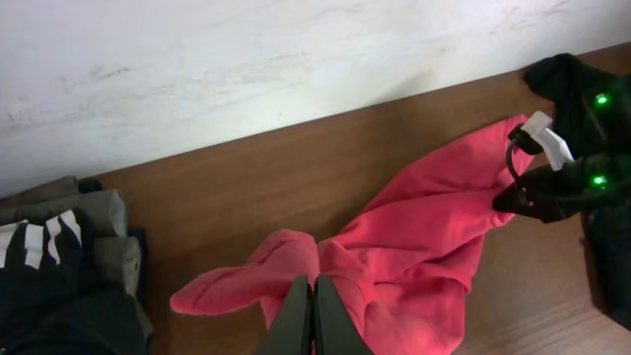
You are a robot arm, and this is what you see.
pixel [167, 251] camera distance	42 cm.
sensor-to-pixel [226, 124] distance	47 cm.
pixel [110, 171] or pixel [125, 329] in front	Pixel [125, 329].
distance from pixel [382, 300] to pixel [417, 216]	12 cm.
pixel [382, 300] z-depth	40 cm.
